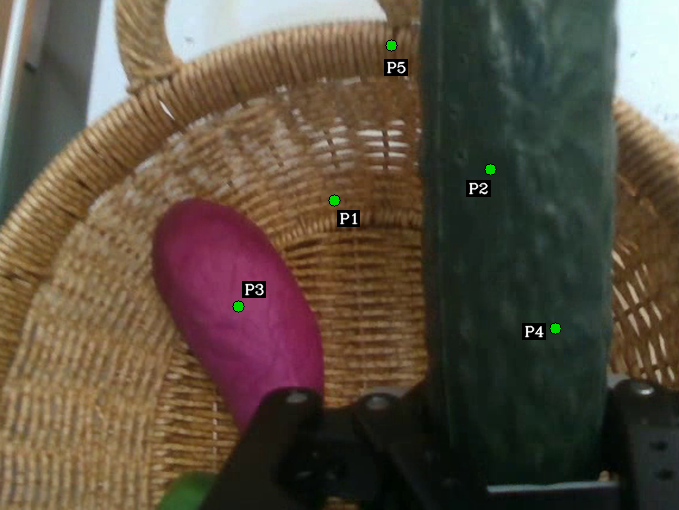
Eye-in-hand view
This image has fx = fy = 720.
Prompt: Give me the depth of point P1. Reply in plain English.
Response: Its depth is about 11.3 inches.

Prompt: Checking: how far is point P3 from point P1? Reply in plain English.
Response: Approximately 2.6 inches.

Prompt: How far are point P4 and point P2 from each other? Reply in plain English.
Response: 1.1 inches

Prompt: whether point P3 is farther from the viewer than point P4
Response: yes

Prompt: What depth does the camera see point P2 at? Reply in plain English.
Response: The depth is 4.4 inches.

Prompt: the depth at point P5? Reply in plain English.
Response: Around 9.0 inches.

